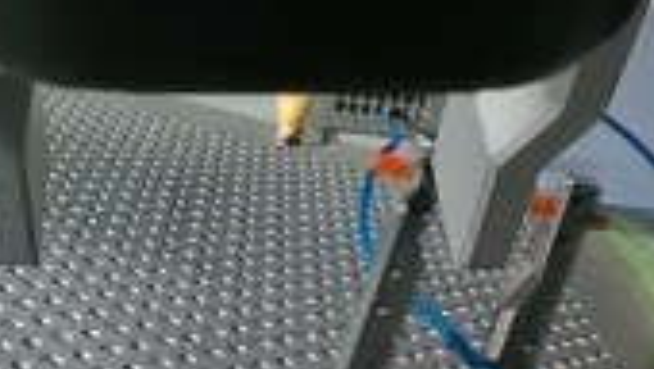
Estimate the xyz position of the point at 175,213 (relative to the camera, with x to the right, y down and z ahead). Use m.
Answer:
(-0.080, 0.015, 0.614)

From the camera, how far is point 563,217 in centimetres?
20.1

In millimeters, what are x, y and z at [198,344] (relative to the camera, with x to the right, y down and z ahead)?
(-53, 66, 477)

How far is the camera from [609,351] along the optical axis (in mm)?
609

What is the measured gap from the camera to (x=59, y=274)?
0.50m

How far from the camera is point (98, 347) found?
448 millimetres

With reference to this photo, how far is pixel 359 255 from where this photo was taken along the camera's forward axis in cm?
63.6

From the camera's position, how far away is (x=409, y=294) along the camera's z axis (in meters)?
0.20

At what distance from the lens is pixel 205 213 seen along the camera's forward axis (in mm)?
628

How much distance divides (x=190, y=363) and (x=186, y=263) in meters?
0.10

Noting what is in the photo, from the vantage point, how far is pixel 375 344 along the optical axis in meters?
0.21

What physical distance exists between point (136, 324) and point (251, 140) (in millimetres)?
327

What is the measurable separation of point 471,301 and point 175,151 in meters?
0.21

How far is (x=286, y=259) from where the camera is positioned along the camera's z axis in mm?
600

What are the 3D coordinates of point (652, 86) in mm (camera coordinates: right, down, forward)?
(294, -90, 1124)
